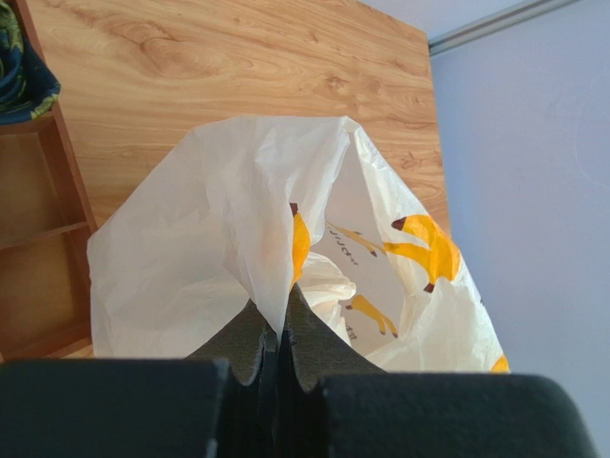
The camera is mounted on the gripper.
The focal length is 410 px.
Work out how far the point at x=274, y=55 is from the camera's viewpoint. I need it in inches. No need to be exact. 21 in
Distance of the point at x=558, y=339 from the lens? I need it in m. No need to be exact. 0.87 m
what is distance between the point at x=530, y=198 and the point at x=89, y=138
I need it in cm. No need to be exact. 83 cm
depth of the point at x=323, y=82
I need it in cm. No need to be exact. 62 cm
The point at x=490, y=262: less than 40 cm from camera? no
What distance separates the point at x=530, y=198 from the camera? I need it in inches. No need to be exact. 34 in
